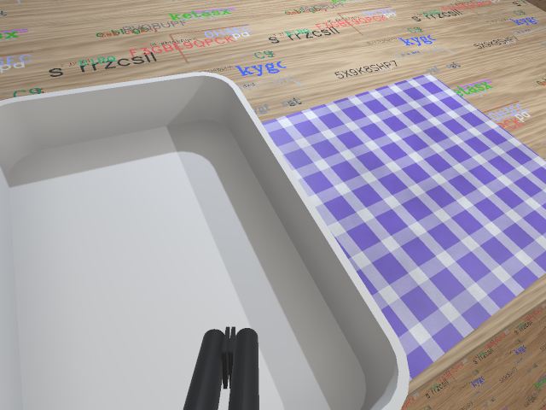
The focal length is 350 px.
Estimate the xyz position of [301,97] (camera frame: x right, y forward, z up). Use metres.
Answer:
(0.034, 0.415, 0.126)

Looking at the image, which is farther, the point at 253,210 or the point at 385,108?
the point at 385,108

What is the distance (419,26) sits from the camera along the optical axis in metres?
0.572

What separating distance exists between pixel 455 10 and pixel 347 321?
0.642 metres

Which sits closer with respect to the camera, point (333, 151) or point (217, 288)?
point (217, 288)

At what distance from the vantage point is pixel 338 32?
0.525 meters

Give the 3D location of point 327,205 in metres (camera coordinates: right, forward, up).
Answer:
(0.049, 0.321, 0.000)

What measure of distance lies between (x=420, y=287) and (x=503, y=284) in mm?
76

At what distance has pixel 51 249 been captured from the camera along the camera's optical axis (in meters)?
0.258

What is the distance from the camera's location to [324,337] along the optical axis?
24.5 centimetres

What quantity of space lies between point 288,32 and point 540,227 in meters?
0.394

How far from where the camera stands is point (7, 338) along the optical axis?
20.5 centimetres

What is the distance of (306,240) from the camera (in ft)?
0.858

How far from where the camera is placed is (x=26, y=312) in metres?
0.230

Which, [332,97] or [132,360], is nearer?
[132,360]

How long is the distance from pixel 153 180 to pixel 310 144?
0.523 ft

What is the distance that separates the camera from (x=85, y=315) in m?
0.233
